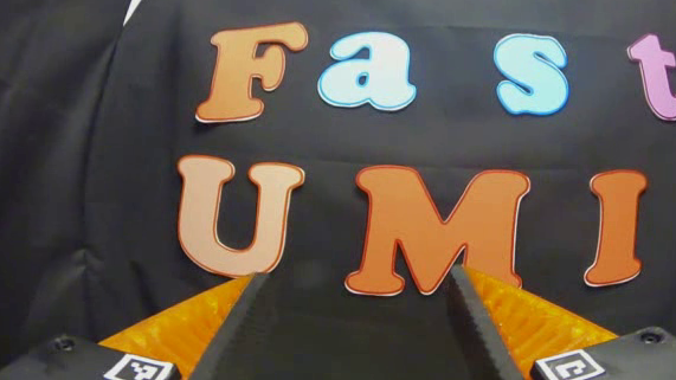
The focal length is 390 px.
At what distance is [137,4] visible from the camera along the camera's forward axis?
938 millimetres

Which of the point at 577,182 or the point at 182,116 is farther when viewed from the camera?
the point at 182,116

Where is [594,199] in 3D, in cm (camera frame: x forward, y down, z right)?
(62.2, 5.5, 50.3)

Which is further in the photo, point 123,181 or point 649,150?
point 123,181

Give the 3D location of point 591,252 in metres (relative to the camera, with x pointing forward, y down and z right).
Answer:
(0.603, 0.172, 0.479)

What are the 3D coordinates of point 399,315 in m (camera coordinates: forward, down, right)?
(0.669, 0.275, 0.110)

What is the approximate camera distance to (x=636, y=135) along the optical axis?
24.60 inches

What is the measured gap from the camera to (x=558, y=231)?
62.8cm

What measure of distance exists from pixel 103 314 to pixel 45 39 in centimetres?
71.6

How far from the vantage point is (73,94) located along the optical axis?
720 mm

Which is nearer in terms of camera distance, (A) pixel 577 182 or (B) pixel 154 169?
(A) pixel 577 182

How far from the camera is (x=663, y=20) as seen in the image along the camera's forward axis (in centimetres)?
65.0

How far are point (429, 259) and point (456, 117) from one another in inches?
12.89

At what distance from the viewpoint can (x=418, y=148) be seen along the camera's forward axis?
0.722 meters

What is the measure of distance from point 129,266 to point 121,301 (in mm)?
100

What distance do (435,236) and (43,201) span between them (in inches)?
31.33

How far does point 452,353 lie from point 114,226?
0.763 metres

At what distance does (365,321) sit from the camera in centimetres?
68.0

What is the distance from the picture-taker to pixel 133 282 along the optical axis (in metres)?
0.759

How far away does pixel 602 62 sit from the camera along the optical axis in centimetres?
68.3

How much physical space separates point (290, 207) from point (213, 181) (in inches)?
7.26
